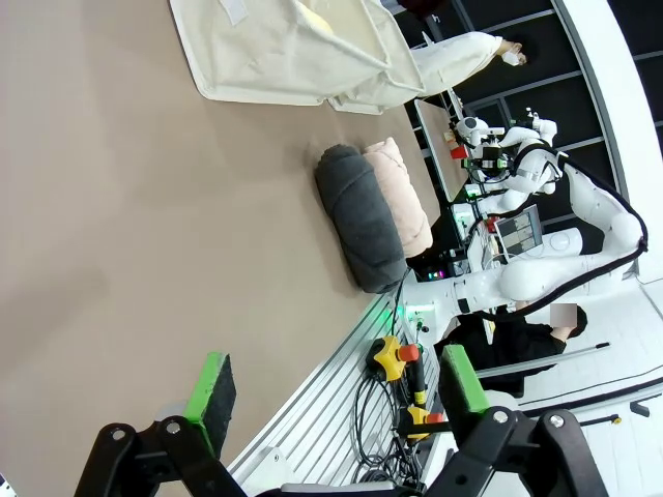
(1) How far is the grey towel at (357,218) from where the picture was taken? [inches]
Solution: ~19.4 inches.
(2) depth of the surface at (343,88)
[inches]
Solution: ~20.2 inches.
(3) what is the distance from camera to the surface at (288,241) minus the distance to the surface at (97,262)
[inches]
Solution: ~7.8 inches.
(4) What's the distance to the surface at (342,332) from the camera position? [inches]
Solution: ~18.6 inches.
